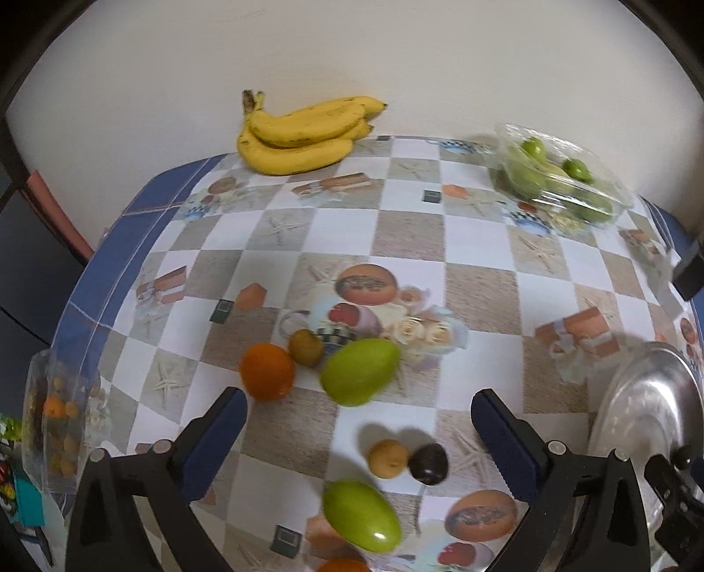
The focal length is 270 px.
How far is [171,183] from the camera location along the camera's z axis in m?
0.41

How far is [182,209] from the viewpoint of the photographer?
0.34 m

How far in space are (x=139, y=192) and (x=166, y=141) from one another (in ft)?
0.46

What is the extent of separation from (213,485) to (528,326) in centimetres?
28.0

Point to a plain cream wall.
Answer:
[352, 44]

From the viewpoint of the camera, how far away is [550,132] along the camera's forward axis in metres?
0.27

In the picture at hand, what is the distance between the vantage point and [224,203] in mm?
319

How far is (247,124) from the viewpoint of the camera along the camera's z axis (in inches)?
11.82

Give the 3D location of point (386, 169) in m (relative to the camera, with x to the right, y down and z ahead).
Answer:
(0.037, -0.177, 0.307)

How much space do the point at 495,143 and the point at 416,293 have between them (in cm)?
32.0

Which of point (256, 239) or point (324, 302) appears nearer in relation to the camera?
point (324, 302)

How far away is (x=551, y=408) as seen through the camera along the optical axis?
15.5 centimetres

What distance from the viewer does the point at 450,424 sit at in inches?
6.46

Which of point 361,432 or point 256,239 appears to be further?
point 256,239

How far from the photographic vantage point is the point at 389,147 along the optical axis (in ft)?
1.11

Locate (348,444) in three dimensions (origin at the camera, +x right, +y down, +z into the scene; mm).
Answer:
(-6, 90, 166)

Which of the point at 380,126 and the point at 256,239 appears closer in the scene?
the point at 256,239

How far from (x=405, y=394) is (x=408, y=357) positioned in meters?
0.03
